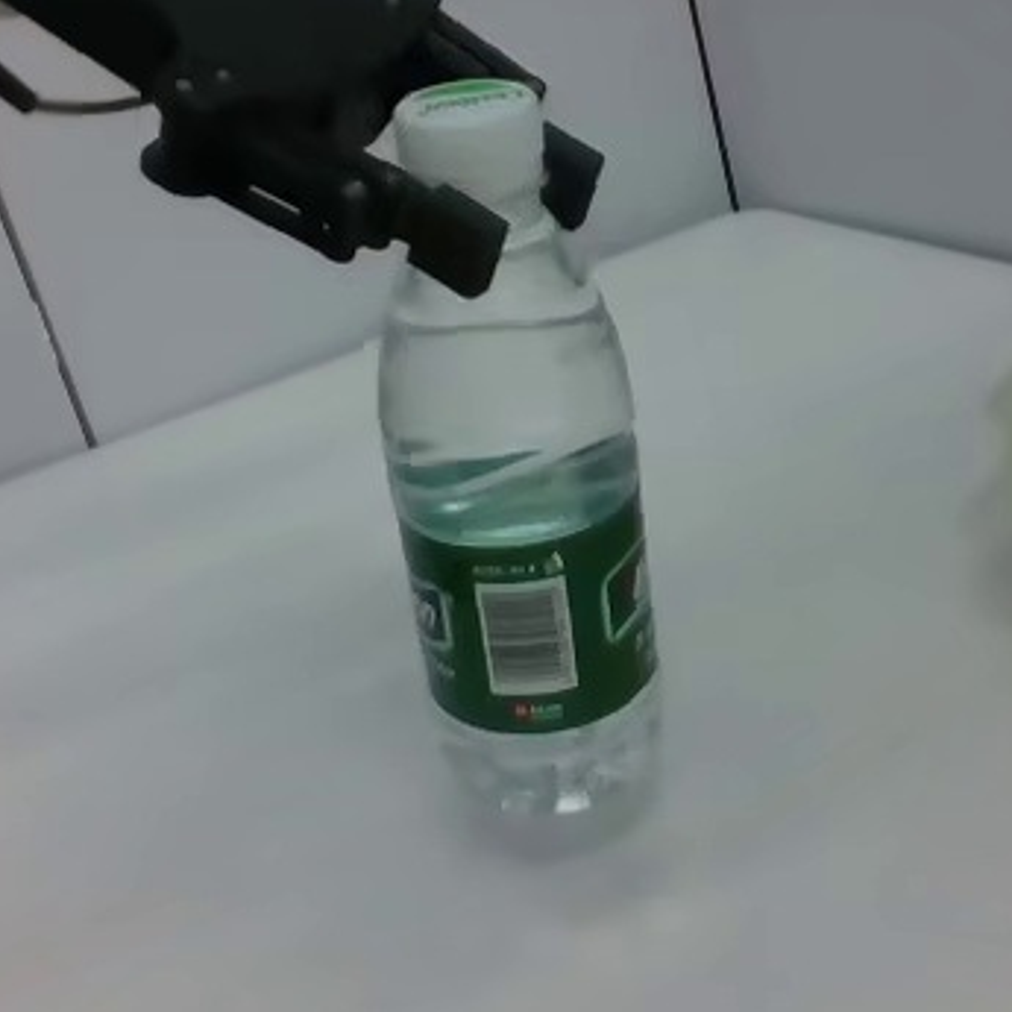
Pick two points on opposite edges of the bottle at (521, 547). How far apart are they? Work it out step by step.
True size ≈ 21.4 cm
Opposite edges: (472, 80), (553, 848)
Size in the image = √((553 - 472)² + (848 - 80)²) = 772 px
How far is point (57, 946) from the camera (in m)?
0.510
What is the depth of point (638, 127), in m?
1.044
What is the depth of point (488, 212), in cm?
40.9
